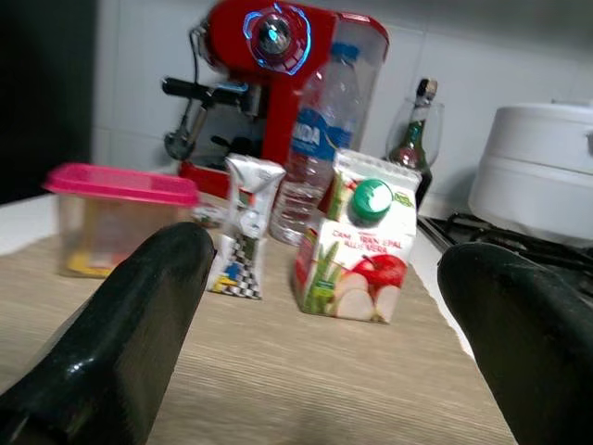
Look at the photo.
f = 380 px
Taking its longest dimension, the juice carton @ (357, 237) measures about 0.120 metres.
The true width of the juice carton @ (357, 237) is 0.080 metres.
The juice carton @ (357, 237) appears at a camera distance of 0.267 metres.
